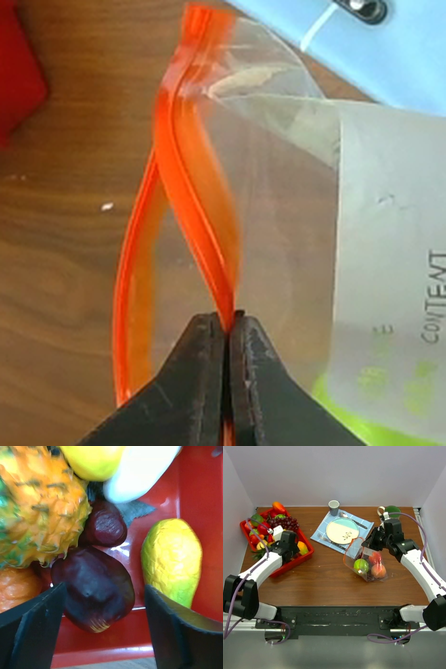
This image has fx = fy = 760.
what is distance of the zipper at (184, 131) to the camera
A. 3.3 in B. 5.8 in C. 1.9 in
B
I'm wondering how far the point at (422, 308) is from the zipper at (184, 131).
A. 3.0 in B. 5.6 in
A
Can you tell how far the point at (1, 159) is from the camera?
A. 6.8 in B. 11.4 in C. 19.3 in
C
Depth of the point at (353, 188) from the viewer?
A. 14.8 in B. 10.1 in C. 21.6 in D. 6.9 in
D
camera to the point at (439, 359) distance pls
A. 15.4 in B. 33.2 in C. 7.1 in
C
Is the point at (441, 271) nearer the camera than the point at (79, 437), or is it the reverse?
A. the point at (79, 437) B. the point at (441, 271)
B
What distance is the point at (422, 308) from the camera at?
A. 7.1 in B. 4.9 in C. 14.8 in D. 10.2 in
A
